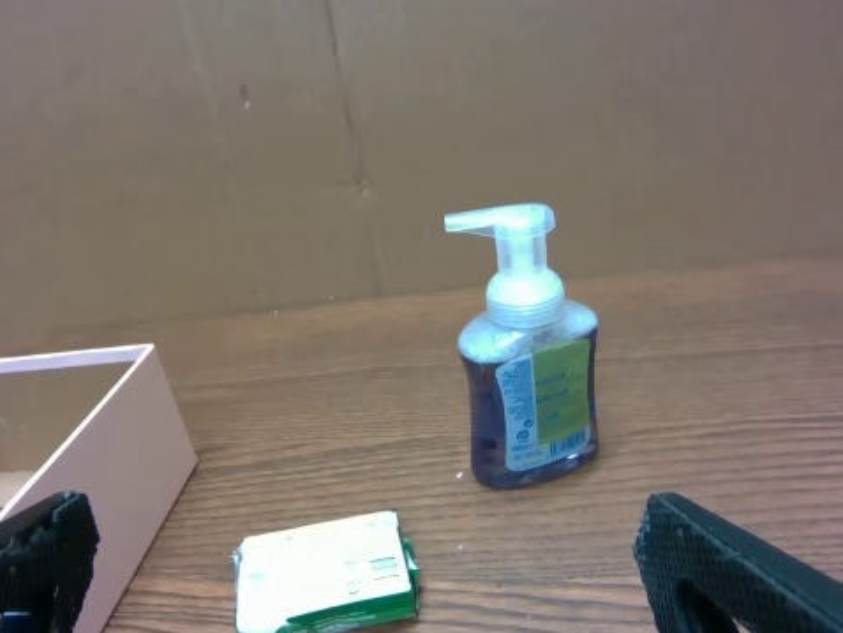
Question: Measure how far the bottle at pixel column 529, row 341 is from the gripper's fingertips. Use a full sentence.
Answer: The straight-line distance between the gripper tips and the bottle at pixel column 529, row 341 is 23.6 cm.

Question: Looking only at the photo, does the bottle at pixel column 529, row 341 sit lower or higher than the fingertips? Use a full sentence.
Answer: The bottle at pixel column 529, row 341 is higher in the photo.

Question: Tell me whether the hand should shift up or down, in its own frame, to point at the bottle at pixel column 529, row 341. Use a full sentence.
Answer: In the gripper's frame, pointing straight at the bottle at pixel column 529, row 341 requires the gripper to move down.

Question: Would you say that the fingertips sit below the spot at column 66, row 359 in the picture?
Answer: Yes.

